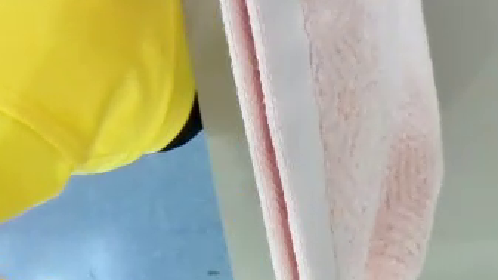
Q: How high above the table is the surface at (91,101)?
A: 14.6 centimeters.
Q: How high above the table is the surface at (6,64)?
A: 23.8 centimeters.
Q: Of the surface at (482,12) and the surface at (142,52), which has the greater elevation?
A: The surface at (142,52).
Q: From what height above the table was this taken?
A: 52.7 centimeters.
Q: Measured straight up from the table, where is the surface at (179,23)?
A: 0.0 centimeters.
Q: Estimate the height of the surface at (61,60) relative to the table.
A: 18.1 centimeters.
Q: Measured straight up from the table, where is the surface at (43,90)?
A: 20.3 centimeters.
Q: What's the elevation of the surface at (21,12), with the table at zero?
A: 22.0 centimeters.
